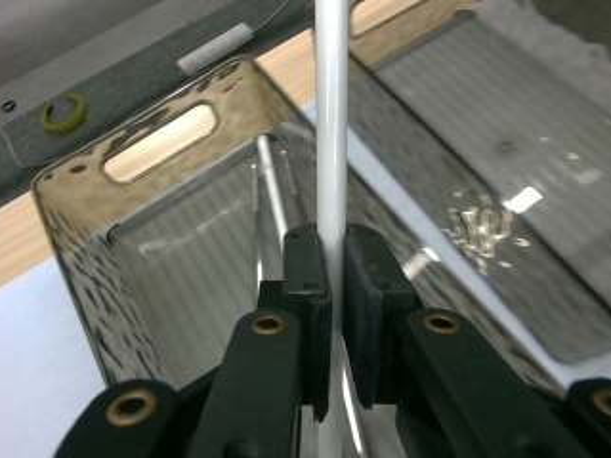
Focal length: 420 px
the point at column 20, row 413 depth (from camera): 25.7 centimetres
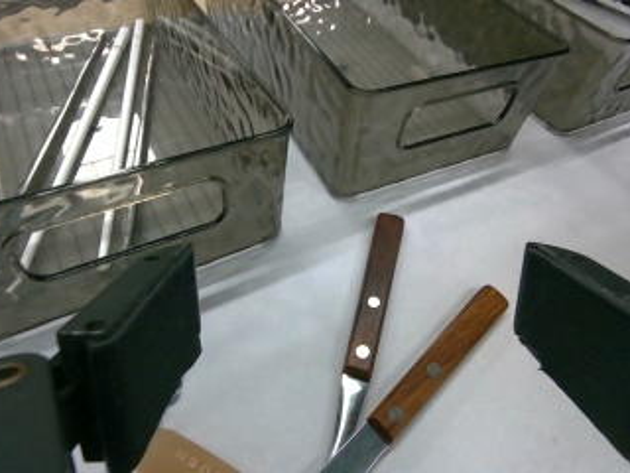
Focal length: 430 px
the knives at column 434, row 369 depth (from camera): 18.9 centimetres
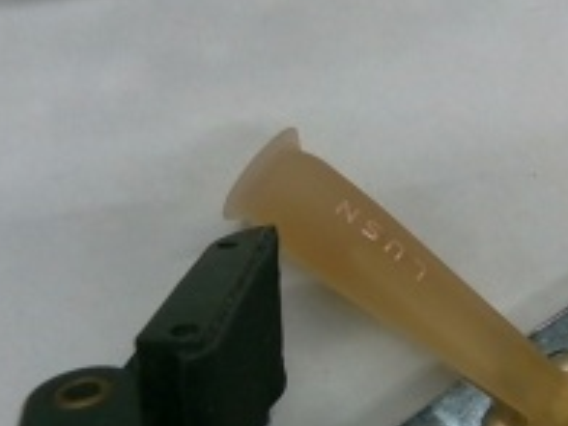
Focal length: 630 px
the point at column 265, row 192 depth (from camera): 10.4 centimetres
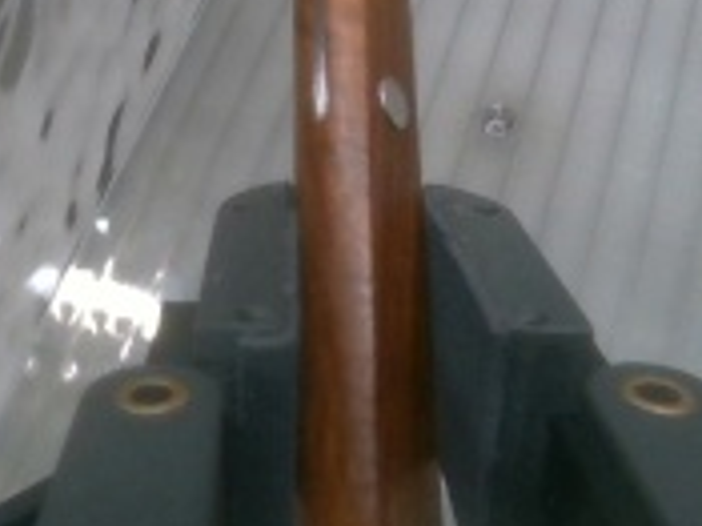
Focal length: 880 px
the rippled bin wall at column 34, row 94 depth (from camera): 13.9 centimetres
